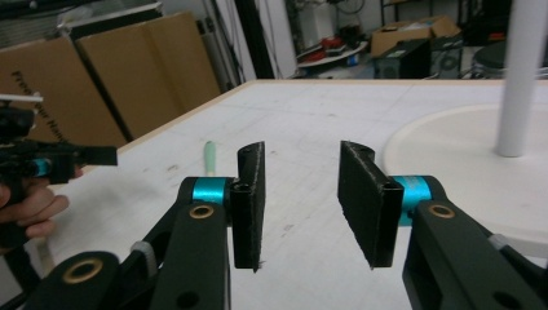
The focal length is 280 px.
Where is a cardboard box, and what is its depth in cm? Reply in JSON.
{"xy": [147, 60], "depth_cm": 181.2}
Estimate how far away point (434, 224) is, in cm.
6.2
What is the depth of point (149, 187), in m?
0.385
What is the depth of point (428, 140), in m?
0.289
